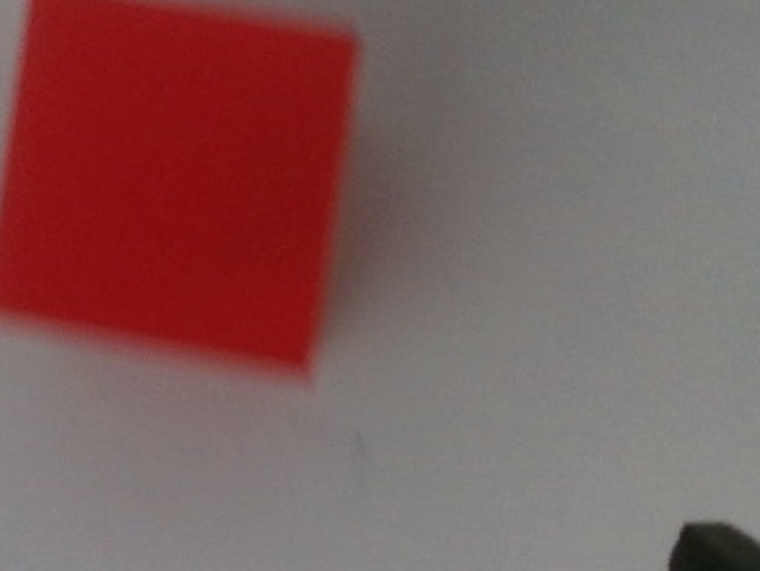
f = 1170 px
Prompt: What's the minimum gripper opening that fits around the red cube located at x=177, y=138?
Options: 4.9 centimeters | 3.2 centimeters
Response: 4.9 centimeters

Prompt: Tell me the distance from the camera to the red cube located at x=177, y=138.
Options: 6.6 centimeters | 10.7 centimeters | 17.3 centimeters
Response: 17.3 centimeters

